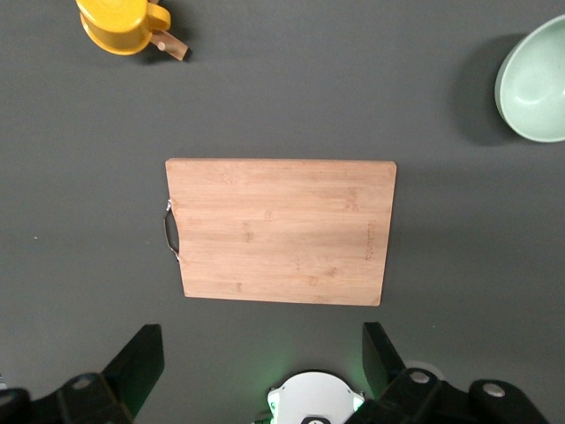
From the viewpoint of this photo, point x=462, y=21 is 41.3 cm away.
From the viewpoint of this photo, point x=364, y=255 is 52.8 cm away.
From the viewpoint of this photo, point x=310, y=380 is 62.9 cm away.
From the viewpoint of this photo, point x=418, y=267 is 54.0 cm away.
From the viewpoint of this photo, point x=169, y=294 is 59.9 cm away.
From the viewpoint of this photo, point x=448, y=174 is 48.3 cm away.
